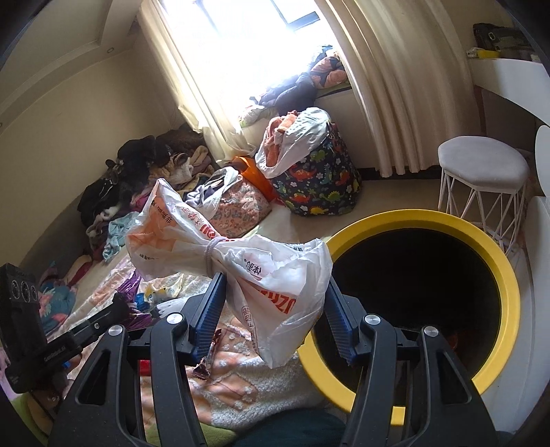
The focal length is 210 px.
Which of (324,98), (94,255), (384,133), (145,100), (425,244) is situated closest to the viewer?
(425,244)

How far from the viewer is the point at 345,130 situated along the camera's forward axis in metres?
1.169

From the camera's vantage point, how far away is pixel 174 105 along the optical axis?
171.7cm

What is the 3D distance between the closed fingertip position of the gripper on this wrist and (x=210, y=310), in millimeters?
52

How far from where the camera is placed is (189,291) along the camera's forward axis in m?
0.383

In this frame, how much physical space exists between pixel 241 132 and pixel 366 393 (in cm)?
183.2

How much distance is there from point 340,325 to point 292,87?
4.722 ft

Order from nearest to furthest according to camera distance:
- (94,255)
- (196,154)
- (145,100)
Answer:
1. (94,255)
2. (196,154)
3. (145,100)

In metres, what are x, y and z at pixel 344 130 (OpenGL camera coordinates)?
(0.440, 0.595, -1.177)

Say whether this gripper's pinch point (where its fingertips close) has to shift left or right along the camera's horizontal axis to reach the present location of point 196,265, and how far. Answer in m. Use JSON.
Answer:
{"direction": "left", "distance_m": 0.053}

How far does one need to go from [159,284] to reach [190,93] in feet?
5.690

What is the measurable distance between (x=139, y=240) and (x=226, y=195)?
1.328 m

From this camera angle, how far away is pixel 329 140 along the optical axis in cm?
101.4

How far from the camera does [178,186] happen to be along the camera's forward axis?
168.0 centimetres

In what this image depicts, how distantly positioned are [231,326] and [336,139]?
3.533ft

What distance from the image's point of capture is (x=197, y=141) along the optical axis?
1757mm

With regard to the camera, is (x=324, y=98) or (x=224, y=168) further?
(x=224, y=168)

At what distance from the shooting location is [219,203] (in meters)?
1.386

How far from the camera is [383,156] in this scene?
1.007m

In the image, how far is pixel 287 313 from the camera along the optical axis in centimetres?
9.0

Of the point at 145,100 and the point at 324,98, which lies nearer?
the point at 324,98

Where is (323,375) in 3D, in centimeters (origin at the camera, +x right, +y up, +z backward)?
(4.2, -12.6, -14.2)

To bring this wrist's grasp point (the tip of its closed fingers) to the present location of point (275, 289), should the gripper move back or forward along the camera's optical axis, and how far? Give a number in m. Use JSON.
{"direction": "back", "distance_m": 0.041}

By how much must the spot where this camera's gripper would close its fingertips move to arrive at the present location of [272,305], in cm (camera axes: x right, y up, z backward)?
(-0.2, 0.0, 3.7)

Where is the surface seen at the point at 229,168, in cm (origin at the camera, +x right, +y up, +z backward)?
(-33.4, 43.1, -153.2)

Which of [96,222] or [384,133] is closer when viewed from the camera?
[384,133]

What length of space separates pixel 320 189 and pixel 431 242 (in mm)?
903
